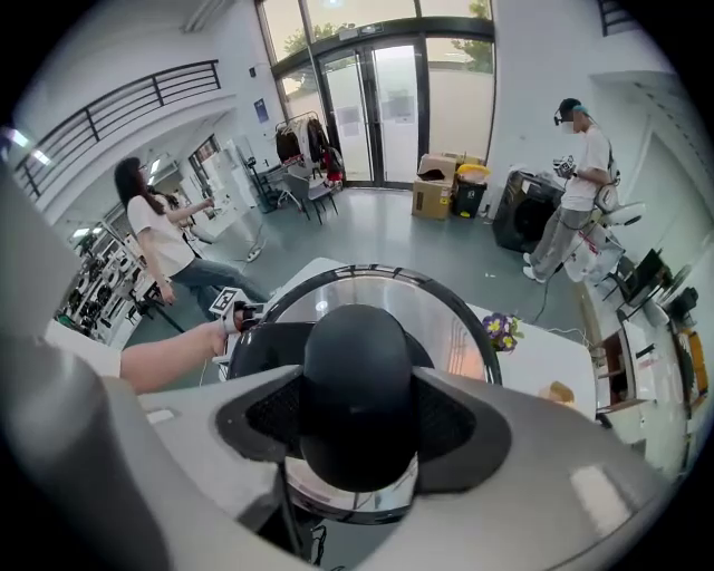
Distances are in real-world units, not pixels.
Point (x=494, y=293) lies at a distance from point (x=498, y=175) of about 1.76 m.
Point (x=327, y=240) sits 2.18 m from the camera.
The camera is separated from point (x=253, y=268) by 2.12 m.
